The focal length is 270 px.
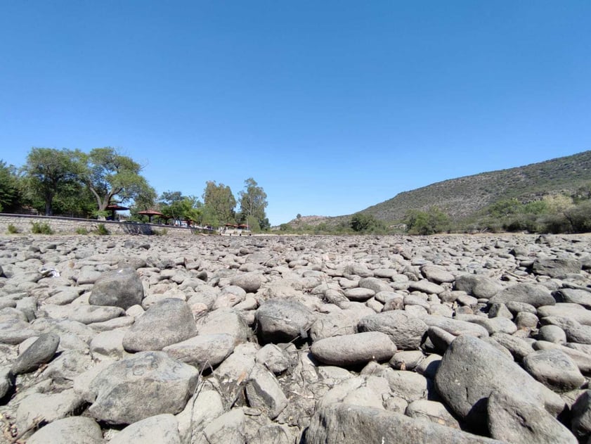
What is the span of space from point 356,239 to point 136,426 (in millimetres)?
19443

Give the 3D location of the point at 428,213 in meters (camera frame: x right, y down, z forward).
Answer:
(16.80, -1.03, 34.31)

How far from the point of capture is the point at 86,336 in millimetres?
2379

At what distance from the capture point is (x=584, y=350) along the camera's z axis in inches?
78.6

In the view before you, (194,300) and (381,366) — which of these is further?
(194,300)

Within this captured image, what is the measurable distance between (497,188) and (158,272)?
64.2 metres

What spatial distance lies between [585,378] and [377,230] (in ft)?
119

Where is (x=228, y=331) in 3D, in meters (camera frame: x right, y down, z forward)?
(-0.60, 0.97, 2.41)

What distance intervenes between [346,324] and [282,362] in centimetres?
74

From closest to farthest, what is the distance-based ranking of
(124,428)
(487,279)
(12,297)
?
(124,428) → (12,297) → (487,279)

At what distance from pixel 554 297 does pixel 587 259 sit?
3590 millimetres

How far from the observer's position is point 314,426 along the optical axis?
1.39 metres

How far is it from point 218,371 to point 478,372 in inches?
66.3

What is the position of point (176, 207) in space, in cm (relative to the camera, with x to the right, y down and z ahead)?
(-2041, -249, 4679)

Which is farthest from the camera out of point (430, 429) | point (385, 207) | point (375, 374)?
point (385, 207)

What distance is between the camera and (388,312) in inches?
94.3

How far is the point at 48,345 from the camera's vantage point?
1.95 metres

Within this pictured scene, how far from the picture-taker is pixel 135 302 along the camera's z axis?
3245 millimetres

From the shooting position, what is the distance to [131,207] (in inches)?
1388

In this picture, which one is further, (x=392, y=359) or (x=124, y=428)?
(x=392, y=359)

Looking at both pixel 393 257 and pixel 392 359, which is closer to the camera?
pixel 392 359

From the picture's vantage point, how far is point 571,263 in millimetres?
5025

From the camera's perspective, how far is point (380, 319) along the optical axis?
2.33 m
